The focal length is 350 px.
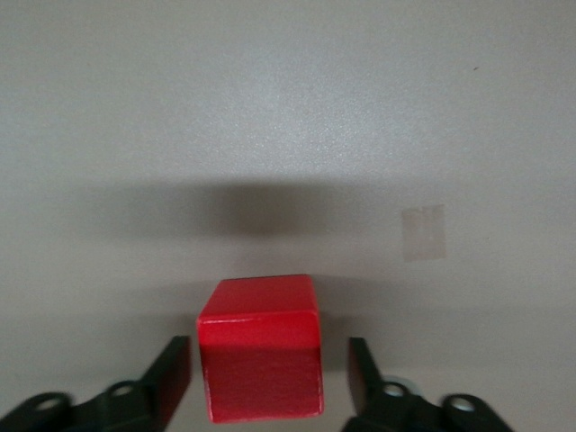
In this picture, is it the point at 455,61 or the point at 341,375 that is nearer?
the point at 455,61

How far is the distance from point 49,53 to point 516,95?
0.767 feet

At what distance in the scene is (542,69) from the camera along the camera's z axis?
175 millimetres

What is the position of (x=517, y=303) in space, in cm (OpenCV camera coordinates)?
(12.8, 4.7, 19.5)

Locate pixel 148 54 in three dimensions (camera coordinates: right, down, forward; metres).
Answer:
(-0.070, -0.081, 0.170)

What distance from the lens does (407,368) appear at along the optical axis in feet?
0.66

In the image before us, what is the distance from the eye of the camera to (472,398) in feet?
0.34

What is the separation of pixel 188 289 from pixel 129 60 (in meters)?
0.12

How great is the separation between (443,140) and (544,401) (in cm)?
16.6

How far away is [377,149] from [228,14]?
0.10m

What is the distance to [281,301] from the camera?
0.511 ft

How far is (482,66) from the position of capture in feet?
0.57

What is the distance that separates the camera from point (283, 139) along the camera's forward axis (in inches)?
7.00

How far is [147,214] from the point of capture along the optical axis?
183 mm

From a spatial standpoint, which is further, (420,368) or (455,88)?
(420,368)

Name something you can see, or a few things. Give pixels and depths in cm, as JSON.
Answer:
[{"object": "red block", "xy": [260, 357], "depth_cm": 14.6}]

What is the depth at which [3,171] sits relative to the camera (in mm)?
178
